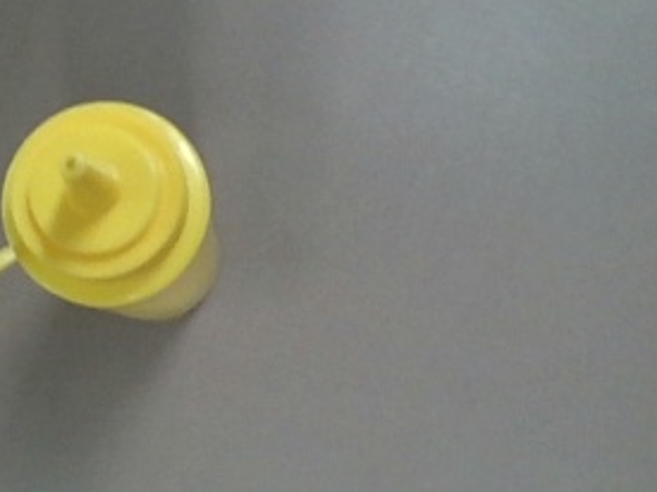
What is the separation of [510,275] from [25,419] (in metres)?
0.187

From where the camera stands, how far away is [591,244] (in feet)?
1.168

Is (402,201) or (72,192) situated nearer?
(72,192)

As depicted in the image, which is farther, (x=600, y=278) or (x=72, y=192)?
(x=600, y=278)

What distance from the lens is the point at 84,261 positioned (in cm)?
19.6

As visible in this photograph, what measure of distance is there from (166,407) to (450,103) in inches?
6.17

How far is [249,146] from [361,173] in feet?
0.144

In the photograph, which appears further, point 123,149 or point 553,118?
point 553,118

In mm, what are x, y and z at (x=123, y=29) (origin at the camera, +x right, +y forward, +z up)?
(-80, 351, 84)

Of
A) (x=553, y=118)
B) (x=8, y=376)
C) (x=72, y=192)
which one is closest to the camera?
(x=72, y=192)

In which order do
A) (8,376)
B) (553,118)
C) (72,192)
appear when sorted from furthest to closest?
(553,118)
(8,376)
(72,192)

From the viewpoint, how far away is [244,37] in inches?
13.97

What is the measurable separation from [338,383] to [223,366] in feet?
0.139

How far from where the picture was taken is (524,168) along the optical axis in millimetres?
358

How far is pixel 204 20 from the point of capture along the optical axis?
354mm

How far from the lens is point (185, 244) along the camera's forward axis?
0.687 feet

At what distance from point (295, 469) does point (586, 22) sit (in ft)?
0.670

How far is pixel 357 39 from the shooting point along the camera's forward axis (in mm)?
358

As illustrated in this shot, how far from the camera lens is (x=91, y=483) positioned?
1.093ft

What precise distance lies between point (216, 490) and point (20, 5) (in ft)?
0.655

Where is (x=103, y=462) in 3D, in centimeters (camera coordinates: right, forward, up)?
(-8.2, 33.4, -7.8)

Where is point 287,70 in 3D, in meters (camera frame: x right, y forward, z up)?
(-0.016, 0.355, 0.068)

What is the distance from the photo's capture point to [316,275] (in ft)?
1.139
